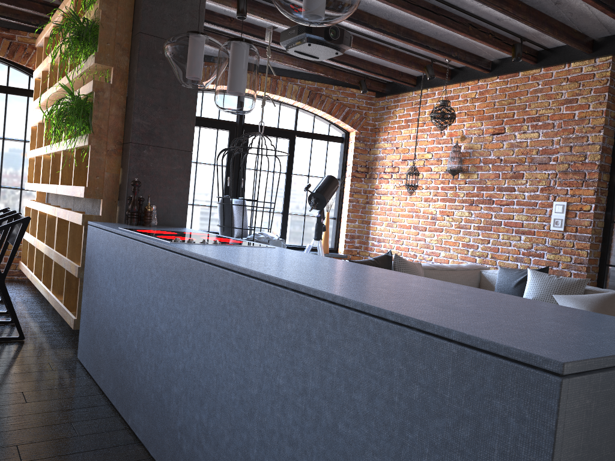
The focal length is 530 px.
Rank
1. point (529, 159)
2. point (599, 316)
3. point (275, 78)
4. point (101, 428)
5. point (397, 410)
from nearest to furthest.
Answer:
point (397, 410), point (599, 316), point (101, 428), point (529, 159), point (275, 78)

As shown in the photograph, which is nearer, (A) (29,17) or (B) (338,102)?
(A) (29,17)

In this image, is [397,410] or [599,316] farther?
[599,316]

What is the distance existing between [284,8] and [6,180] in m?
42.2

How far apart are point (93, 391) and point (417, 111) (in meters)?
4.83

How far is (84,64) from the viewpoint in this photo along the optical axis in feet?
11.5

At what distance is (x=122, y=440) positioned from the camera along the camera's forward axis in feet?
7.26

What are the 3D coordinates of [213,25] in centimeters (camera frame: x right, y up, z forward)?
(-84, 187, 478)

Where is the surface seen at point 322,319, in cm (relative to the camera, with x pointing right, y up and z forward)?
(4, -20, 122)

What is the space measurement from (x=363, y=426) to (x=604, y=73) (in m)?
4.53

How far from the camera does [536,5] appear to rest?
4.00 metres

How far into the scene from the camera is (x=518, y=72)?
203 inches

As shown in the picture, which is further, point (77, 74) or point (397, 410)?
point (77, 74)

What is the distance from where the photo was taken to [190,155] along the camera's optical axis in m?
3.50

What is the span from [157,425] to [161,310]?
0.44m

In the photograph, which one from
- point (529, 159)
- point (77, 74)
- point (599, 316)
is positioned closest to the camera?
point (599, 316)

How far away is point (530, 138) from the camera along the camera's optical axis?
5041mm

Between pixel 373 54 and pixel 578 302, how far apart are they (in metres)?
2.91

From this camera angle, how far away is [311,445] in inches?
48.4

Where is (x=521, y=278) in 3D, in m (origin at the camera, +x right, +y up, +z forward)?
(1.81, -0.37, 4.51)

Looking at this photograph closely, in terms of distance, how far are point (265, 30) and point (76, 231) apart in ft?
8.69

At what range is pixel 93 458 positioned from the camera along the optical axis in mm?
2039

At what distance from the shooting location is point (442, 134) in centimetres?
592
